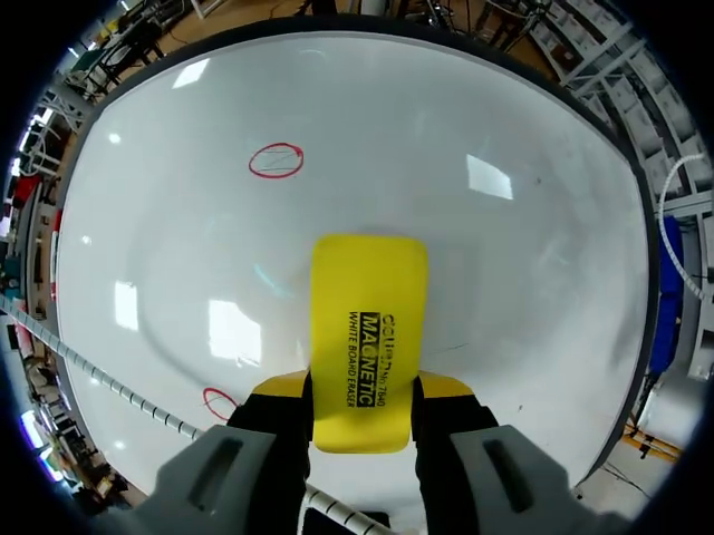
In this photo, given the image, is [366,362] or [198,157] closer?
[366,362]

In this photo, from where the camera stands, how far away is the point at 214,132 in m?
0.121

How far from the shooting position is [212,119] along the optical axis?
0.396 feet

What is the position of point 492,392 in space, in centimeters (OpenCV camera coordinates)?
(8.8, 8.1, 12.6)

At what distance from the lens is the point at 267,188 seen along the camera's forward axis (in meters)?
0.122

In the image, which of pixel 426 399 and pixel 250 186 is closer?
pixel 426 399

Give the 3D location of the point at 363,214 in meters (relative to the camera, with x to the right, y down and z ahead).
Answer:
(0.000, -0.032, 0.124)

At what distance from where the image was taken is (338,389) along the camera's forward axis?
0.301 ft

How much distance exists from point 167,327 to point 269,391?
10.2 cm

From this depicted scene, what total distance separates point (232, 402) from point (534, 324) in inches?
8.24

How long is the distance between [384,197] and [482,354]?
112 mm

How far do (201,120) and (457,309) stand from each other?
0.226 meters

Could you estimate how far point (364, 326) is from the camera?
0.092 meters

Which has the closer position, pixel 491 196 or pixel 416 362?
pixel 416 362

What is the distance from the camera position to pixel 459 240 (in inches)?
4.99

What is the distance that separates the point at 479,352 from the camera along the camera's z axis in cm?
12.6

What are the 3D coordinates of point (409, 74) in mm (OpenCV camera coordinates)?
(36, -152, 129)

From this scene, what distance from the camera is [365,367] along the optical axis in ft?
0.302

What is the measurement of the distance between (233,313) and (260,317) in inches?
0.69

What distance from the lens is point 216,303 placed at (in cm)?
11.8

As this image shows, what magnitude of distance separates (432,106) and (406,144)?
1.71 inches
